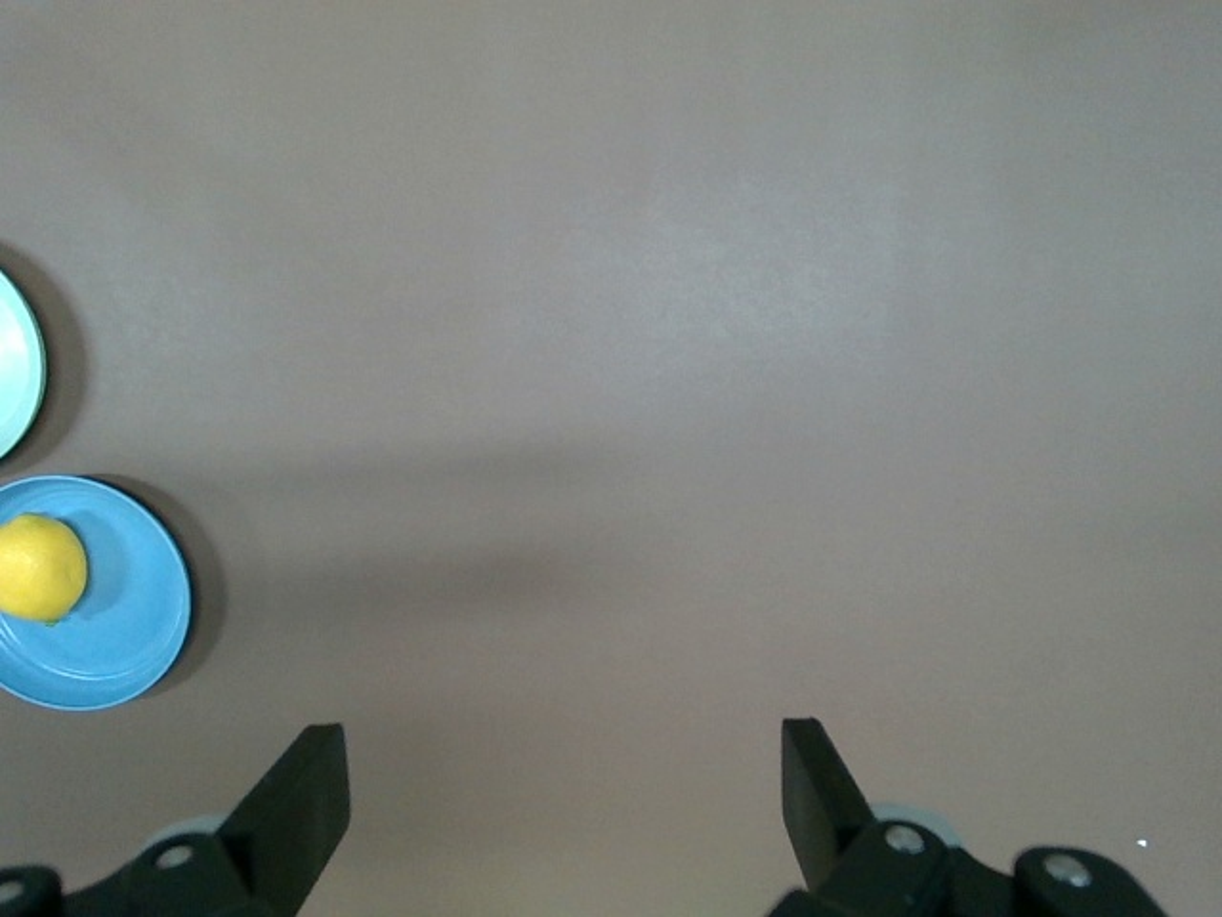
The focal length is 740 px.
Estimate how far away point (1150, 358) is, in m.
0.586
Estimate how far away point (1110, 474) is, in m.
0.600
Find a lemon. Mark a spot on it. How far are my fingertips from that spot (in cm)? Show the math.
Where the fingertips would meet: pixel (567, 730), depth ≈ 16.4 cm
Lemon: pixel (41, 568), depth ≈ 55.6 cm
Forward = object depth - fingertip depth = 55.6 - 16.4 = 39.2 cm
Right of the fingertips ≈ -42.6 cm
Down from the fingertips ≈ 2.1 cm
Total distance = √(forward² + right² + down²) = √(39.2² + (-42.6)² + 2.1²) = 57.9 cm
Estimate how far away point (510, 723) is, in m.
0.634
